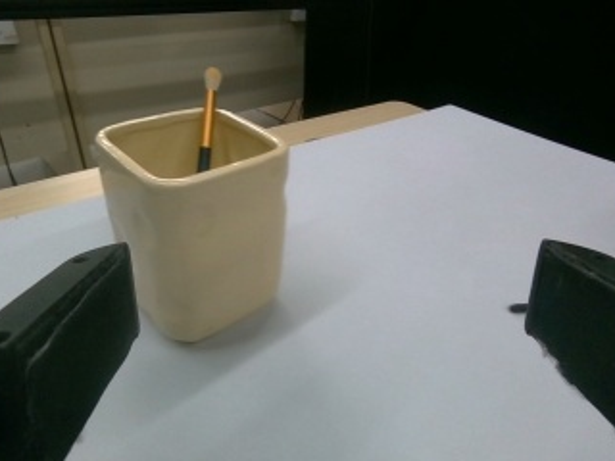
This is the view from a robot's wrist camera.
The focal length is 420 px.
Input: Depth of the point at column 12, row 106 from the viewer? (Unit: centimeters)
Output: 115.0 cm
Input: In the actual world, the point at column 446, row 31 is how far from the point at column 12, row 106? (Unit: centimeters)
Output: 124.7 cm
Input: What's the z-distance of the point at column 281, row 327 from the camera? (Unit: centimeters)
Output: 26.0 cm
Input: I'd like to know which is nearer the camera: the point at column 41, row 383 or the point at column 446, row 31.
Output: The point at column 41, row 383
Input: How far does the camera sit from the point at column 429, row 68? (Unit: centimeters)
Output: 126.2 cm
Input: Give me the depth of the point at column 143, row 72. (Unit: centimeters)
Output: 137.4 cm
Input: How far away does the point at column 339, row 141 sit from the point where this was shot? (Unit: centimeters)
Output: 51.0 cm
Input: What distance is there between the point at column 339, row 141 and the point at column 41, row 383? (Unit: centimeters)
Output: 47.9 cm
